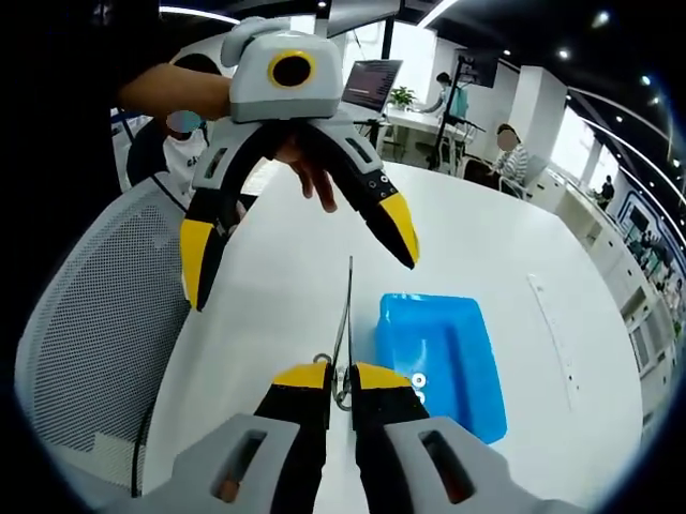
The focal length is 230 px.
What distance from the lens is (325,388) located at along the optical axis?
0.080 m

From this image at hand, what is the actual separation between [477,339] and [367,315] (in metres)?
0.137

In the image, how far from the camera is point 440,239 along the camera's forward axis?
40.2 cm

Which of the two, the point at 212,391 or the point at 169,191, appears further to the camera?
the point at 169,191

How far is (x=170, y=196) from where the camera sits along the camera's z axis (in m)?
0.229

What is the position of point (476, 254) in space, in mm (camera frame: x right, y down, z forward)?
(254, -13, 385)

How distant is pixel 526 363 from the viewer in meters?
0.225

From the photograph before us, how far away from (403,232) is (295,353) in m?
0.170

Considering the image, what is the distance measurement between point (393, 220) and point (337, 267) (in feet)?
0.626

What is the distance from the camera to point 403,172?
0.619 m

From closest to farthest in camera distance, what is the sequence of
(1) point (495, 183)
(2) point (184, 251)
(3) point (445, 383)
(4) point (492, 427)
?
(2) point (184, 251) → (4) point (492, 427) → (3) point (445, 383) → (1) point (495, 183)

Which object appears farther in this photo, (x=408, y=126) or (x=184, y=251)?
(x=408, y=126)

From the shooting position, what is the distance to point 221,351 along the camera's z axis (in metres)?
0.210

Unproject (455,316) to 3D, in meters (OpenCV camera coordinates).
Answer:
(0.136, 0.068, 0.251)

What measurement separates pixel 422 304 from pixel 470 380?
0.109 meters

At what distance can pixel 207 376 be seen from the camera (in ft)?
0.609

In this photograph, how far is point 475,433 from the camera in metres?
0.155

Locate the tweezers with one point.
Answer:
(349, 310)
